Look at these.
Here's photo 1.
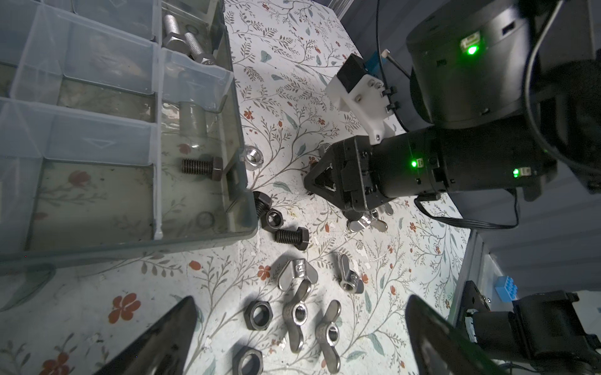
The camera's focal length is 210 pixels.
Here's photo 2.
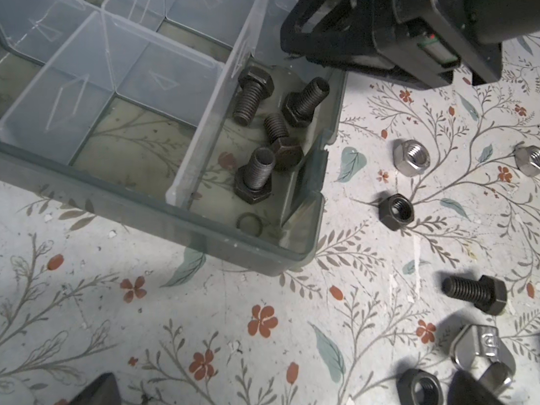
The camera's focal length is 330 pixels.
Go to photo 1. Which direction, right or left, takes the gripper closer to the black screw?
Left
